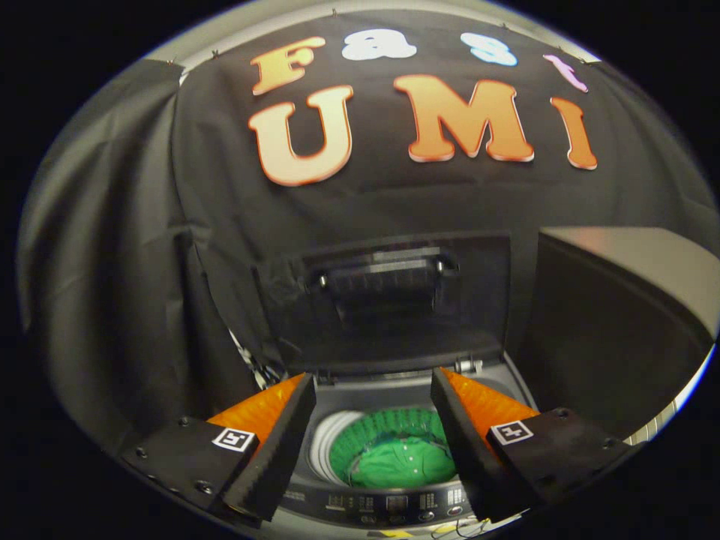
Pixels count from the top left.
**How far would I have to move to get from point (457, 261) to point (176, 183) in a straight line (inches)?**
32.7 in

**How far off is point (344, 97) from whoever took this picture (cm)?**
52.2 cm

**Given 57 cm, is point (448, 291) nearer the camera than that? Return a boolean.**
true

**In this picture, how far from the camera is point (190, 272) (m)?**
0.646 m

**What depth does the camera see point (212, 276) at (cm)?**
71.1 cm

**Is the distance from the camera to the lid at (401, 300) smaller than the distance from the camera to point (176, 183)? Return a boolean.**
true

